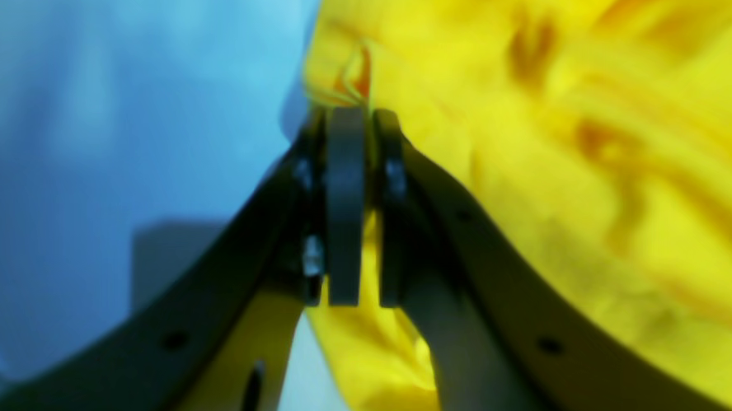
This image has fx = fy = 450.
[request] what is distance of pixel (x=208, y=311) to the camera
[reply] Roughly 6.3 centimetres.
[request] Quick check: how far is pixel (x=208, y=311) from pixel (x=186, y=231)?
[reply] Roughly 9.3 centimetres.
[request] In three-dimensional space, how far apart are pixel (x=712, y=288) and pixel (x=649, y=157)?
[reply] Roughly 4.1 centimetres.
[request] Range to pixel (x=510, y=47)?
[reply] Roughly 13.7 centimetres.
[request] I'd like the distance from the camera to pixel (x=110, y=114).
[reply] Roughly 15.0 centimetres.
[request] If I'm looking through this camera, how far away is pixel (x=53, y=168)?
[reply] Roughly 14.9 centimetres.
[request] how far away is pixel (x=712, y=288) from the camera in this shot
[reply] Roughly 13.2 centimetres.
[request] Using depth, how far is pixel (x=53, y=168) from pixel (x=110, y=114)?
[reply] Roughly 2.6 centimetres.
